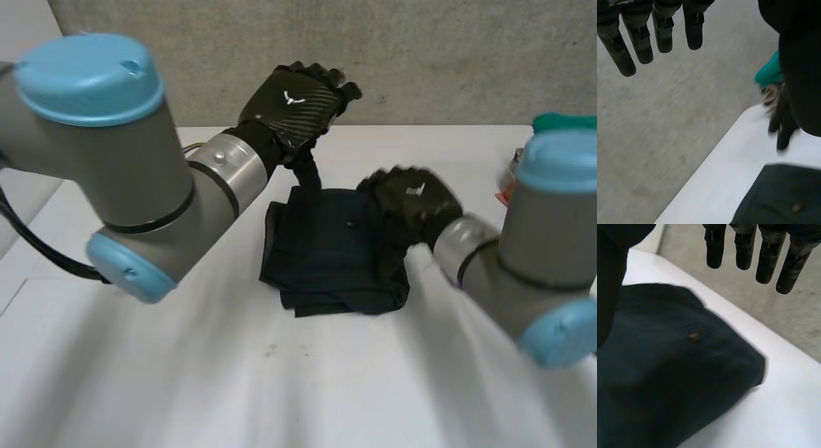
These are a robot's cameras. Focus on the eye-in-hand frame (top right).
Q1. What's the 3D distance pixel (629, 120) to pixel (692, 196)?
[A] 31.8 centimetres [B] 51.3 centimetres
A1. [A] 31.8 centimetres

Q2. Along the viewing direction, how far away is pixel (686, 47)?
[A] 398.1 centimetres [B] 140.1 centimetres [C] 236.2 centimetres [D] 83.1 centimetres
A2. [D] 83.1 centimetres

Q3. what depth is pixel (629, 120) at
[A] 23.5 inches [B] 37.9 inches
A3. [A] 23.5 inches

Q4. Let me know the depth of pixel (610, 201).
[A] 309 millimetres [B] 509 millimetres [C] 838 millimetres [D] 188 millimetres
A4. [B] 509 millimetres

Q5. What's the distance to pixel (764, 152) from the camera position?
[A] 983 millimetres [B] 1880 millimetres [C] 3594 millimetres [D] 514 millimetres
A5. [D] 514 millimetres

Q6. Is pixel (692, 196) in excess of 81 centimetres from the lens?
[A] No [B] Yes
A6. [A] No

